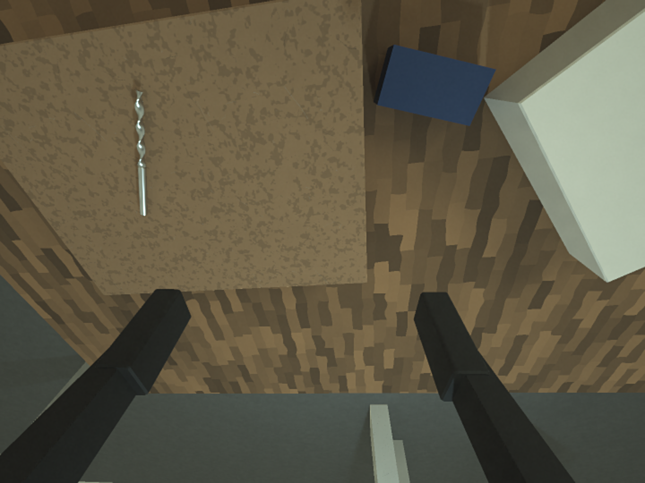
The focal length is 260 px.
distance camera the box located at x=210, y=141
about 5.0 inches

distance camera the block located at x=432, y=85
about 5.3 inches

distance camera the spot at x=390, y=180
about 7.2 inches

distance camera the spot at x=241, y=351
about 11.7 inches

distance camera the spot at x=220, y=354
about 12.0 inches

